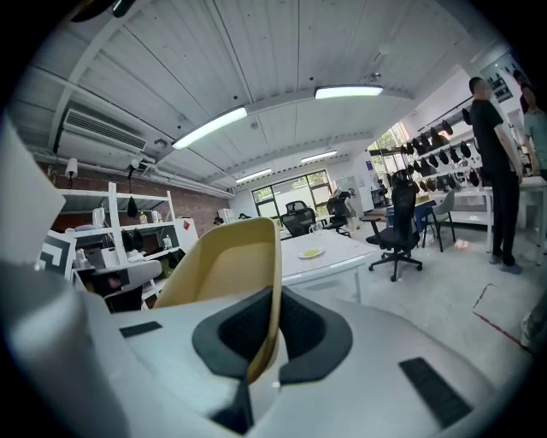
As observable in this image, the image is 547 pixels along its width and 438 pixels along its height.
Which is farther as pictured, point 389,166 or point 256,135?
point 389,166

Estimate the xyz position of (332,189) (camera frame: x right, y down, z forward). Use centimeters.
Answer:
(230.3, -133.0, 496.3)

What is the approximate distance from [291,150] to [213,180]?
266.3cm

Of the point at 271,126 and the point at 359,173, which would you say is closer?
the point at 271,126

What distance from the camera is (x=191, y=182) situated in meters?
2.963

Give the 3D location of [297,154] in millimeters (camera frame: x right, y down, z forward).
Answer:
(744, -2273, 4027)

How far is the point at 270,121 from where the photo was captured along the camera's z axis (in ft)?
7.334

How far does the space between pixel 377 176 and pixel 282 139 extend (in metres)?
4.613

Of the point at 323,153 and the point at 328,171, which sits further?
the point at 328,171

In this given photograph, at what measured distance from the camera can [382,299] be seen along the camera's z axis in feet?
3.530

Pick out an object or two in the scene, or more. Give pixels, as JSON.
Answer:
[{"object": "yellow container", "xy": [217, 269]}]

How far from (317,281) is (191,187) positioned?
384.2cm

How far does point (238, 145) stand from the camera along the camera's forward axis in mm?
2784

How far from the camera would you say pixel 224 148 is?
2698 millimetres

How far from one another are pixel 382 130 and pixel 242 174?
16.730 ft

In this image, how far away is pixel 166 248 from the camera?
170.1 centimetres

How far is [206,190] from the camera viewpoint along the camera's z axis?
3.864 metres

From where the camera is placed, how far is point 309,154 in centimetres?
421.6
